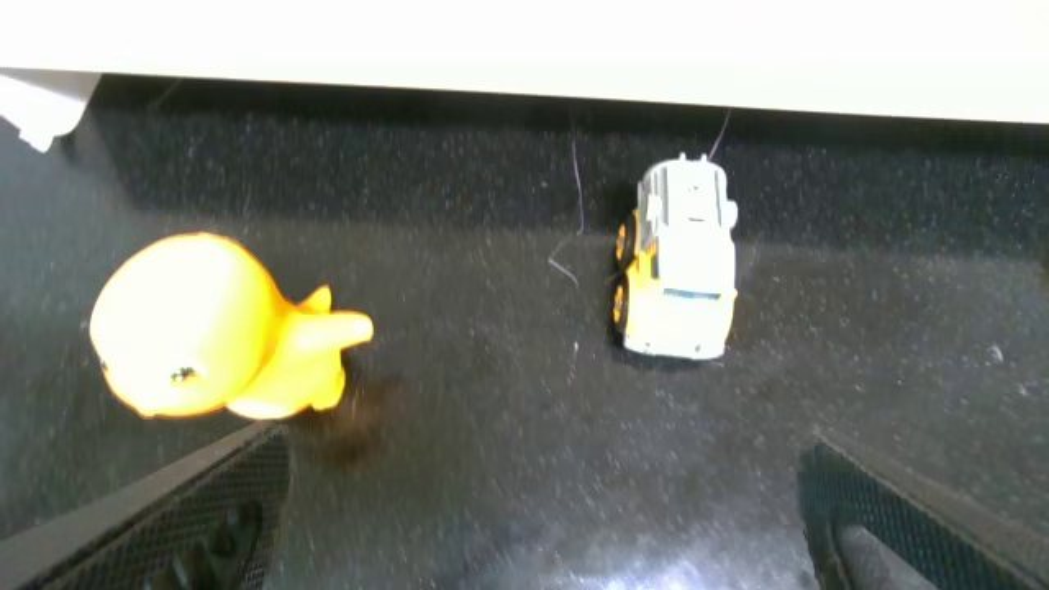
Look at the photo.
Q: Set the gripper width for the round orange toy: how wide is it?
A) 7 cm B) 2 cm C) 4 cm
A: A) 7 cm
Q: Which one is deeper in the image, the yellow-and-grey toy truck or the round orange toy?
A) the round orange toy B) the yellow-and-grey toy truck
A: B) the yellow-and-grey toy truck
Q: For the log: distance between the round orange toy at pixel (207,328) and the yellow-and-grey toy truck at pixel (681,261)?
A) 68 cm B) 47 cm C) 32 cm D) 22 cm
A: D) 22 cm
